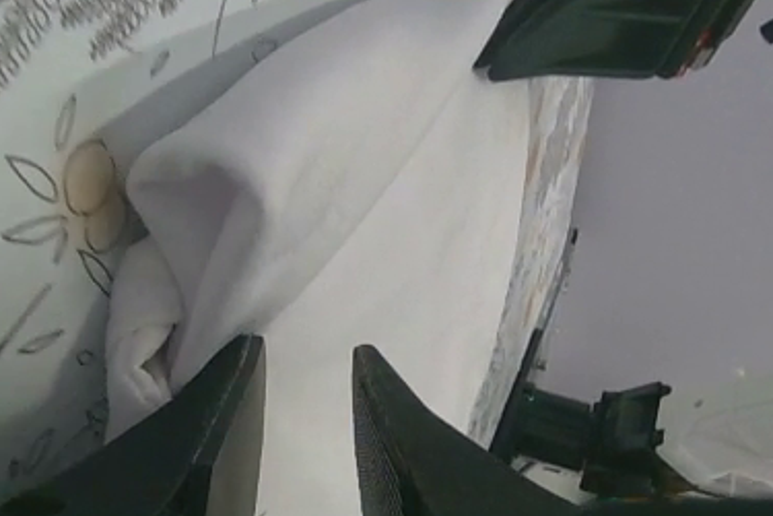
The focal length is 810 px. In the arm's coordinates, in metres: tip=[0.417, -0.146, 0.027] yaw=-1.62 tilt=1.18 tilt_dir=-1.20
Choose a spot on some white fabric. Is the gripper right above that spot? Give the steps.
White fabric: pixel (330, 209)
Where the gripper would land: (218, 332)
Gap right in the picture ≈ 0.015 m
Gap up in the picture ≈ 0.024 m
Picture right, in the arm's axes = (cos(yaw), sin(yaw)) = (cos(-1.62), sin(-1.62)) = (-0.049, -0.999)
Picture up, in the arm's axes = (-sin(yaw), cos(yaw)) = (0.999, -0.049)
Move = gap right × picture right + gap up × picture up = 0.015 × (-0.049, -0.999) + 0.024 × (0.999, -0.049) = (0.023, -0.016) m
New position = tip + move = (0.417, -0.146) + (0.023, -0.016) = (0.440, -0.162) m
Distance to move = √(0.023² + (-0.016)²) = 0.028 m
Lined up (within 0.02 m)? 0.028 ≥ 0.02, so no
